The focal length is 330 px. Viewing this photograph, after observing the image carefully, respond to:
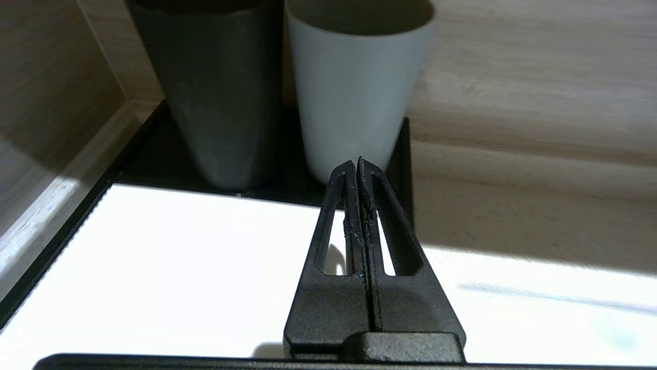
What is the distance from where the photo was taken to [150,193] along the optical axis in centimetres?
22.2

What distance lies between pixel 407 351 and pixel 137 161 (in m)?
0.24

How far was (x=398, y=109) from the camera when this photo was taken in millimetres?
205

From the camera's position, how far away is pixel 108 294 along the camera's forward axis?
0.579 ft

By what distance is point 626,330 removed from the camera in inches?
9.94

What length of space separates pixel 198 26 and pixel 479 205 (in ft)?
0.87

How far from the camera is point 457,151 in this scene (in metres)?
0.30

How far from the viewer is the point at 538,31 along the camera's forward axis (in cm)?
22.6

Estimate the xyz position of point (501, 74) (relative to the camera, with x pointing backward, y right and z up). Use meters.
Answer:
(-0.252, 0.132, 0.088)

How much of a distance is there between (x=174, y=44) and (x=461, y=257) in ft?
0.82

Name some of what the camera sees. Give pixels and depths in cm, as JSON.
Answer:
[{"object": "dark grey cup", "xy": [220, 92], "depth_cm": 17.0}, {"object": "white cup", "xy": [354, 77], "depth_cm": 18.0}]

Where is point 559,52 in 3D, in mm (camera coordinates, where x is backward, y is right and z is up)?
(-235, 165, 98)

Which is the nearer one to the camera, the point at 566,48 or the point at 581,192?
the point at 566,48

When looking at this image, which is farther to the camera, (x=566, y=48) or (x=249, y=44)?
(x=566, y=48)

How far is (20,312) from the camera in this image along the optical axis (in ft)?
0.56

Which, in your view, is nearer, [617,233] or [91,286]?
[91,286]

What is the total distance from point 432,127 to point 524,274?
0.466ft

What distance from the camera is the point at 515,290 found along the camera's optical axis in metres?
0.26
